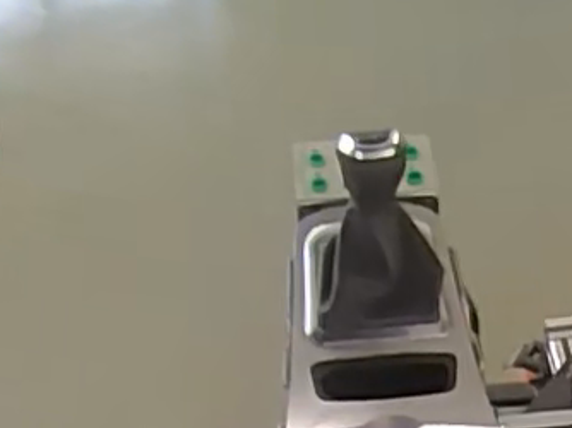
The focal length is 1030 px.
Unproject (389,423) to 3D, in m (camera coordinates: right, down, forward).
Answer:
(0.072, 0.145, 0.706)

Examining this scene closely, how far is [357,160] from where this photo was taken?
0.675 meters

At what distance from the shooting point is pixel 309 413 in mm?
721

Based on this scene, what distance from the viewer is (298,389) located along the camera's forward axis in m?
0.749

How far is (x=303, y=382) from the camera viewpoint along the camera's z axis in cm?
75.2

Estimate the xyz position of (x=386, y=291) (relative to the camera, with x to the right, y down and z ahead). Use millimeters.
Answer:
(76, 59, 770)

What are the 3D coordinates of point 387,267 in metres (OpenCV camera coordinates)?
(0.076, 0.040, 0.766)

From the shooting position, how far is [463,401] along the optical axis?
2.366 feet

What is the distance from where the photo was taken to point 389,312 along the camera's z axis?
0.771 metres

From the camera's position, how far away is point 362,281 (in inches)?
30.43

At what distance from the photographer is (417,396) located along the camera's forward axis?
72.8 cm

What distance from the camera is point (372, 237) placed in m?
0.755
